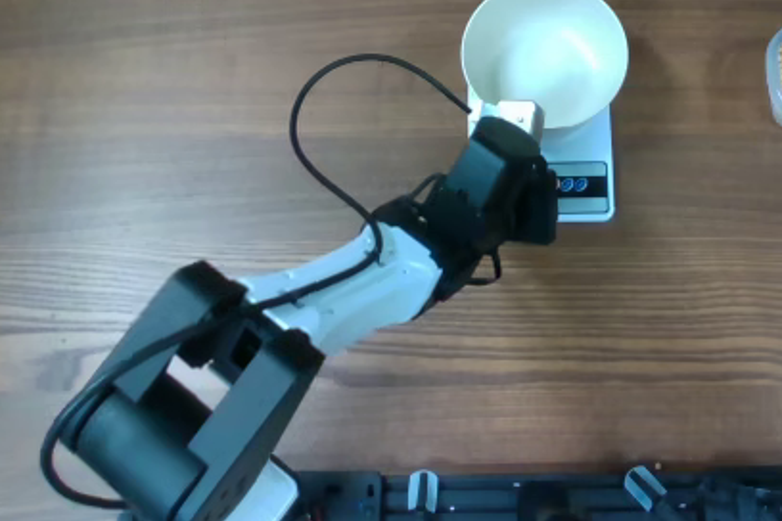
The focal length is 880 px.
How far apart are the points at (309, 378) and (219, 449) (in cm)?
5.5
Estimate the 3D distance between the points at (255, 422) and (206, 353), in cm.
7.1
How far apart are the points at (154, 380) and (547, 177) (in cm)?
41.9
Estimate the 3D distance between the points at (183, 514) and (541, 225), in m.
0.431
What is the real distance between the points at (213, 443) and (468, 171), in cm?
29.9
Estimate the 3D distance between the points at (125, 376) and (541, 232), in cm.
42.1
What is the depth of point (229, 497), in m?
0.458
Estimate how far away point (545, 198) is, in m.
0.789
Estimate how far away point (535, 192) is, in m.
0.792
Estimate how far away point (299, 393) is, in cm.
45.4
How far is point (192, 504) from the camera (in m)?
0.434
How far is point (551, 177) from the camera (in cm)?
78.9
